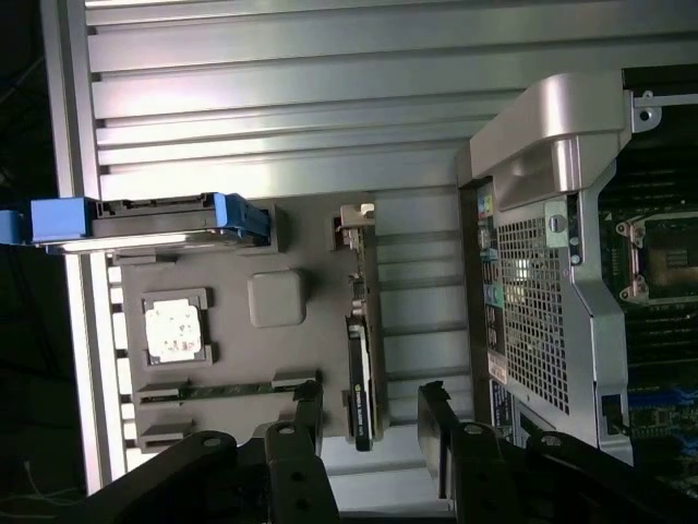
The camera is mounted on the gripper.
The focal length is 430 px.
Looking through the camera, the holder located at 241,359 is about 36.6 centimeters away.
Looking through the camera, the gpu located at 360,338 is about 29.1 centimeters away.
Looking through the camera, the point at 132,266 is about 36.2 centimeters away.
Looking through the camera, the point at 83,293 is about 36.9 centimeters away.
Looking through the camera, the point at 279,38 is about 36.5 centimeters away.
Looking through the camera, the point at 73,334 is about 37.0 centimeters away.
